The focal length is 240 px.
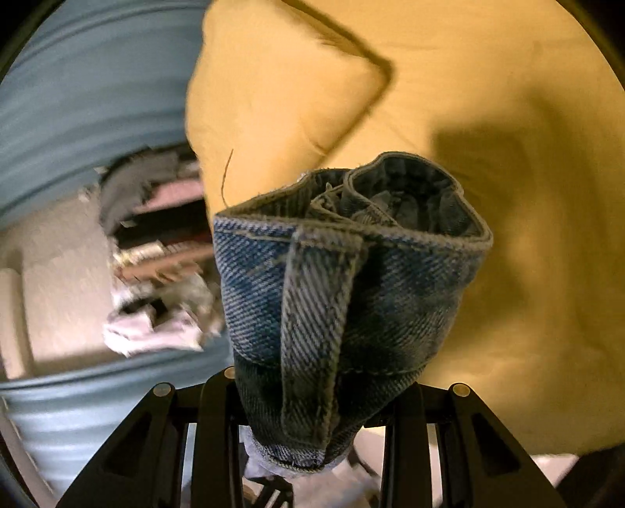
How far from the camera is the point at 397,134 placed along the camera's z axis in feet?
1.046

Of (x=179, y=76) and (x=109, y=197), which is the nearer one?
(x=179, y=76)

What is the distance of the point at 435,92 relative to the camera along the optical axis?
240 millimetres

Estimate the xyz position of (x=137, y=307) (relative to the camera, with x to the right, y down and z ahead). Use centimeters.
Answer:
(-95.1, 23.8, 106.6)

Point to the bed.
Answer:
(526, 274)

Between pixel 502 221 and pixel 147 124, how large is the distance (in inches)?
68.48

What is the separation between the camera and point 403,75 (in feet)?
0.879

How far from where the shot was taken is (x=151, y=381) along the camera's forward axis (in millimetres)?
1341

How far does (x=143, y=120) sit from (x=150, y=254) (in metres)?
0.859

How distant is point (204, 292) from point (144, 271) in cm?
37.6

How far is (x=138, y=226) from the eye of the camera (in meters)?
1.109

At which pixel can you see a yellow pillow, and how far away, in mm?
(281, 97), 318 mm

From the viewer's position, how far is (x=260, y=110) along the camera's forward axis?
0.364 metres

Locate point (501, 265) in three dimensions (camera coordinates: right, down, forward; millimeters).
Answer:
(244, 1, 237)

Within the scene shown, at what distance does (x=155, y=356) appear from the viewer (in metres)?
1.397

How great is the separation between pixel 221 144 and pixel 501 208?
0.644 metres

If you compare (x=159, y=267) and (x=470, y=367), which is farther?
(x=159, y=267)

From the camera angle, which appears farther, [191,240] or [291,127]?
[191,240]

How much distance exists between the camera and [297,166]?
412 mm
